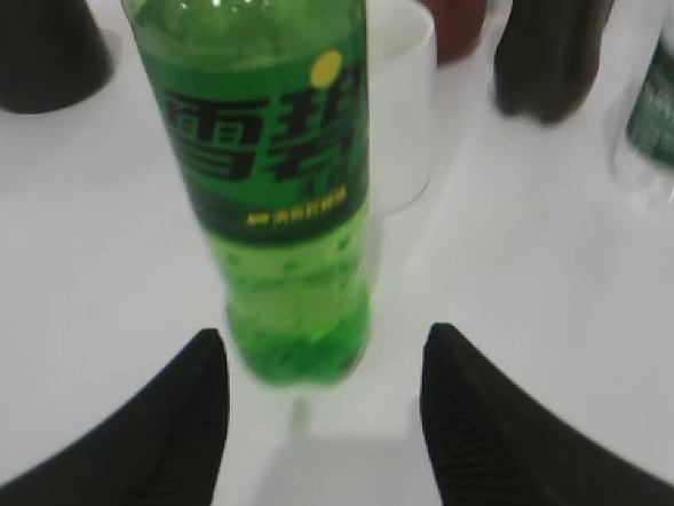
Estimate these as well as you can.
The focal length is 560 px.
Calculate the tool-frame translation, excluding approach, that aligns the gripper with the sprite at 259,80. left: 1.4 centimeters, up: 5.7 centimeters
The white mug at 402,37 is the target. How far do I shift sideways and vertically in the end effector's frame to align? right: 4.2 centimeters, up: 5.5 centimeters
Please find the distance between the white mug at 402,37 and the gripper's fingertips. 21.5 centimeters
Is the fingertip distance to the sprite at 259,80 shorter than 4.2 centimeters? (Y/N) N
